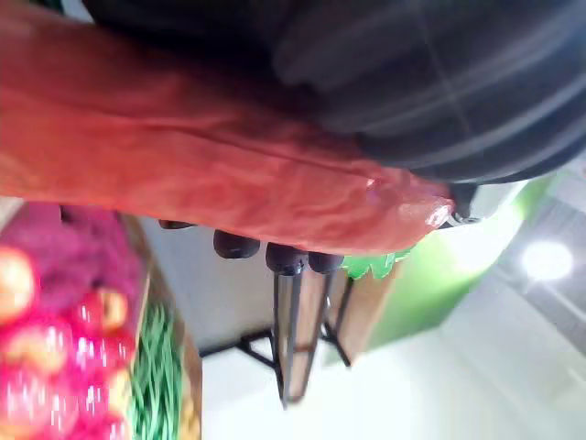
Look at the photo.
So how far away from us is the point at x=415, y=93 in this picture? 0.060 meters.
From where this photo was taken, how far away is the carrot located at x=211, y=165? 0.077 meters.
distance camera the point at x=352, y=120 0.069 meters.
what is distance of the point at x=85, y=190 to the camera 0.077 meters.
What's the camera depth reading for the point at x=4, y=168? 0.069 meters.
Estimate the camera's range to the point at x=441, y=177. 0.083 meters.
the depth at the point at x=312, y=198? 0.089 meters.
Range to the point at x=206, y=163? 0.076 meters.
